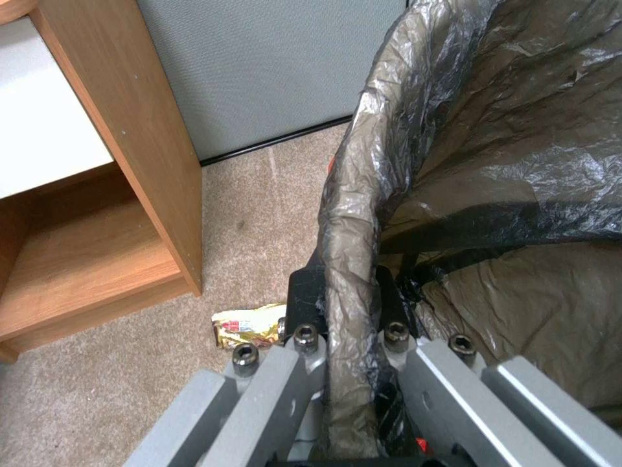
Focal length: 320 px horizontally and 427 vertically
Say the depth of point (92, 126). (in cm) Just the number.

42.6

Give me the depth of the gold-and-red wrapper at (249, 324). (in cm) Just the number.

61.3

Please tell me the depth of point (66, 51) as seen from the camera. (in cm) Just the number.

36.3

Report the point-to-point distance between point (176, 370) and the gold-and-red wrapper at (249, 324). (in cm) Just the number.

15.6

